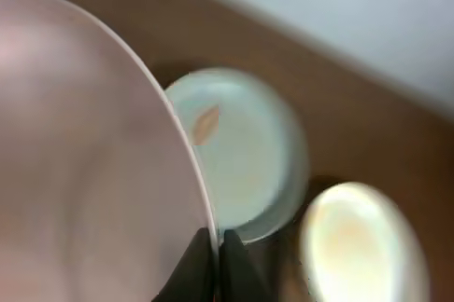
tool tip to the plain white plate at pixel <61, 154>, distance please
Roughly is fine.
Something like 8cm.
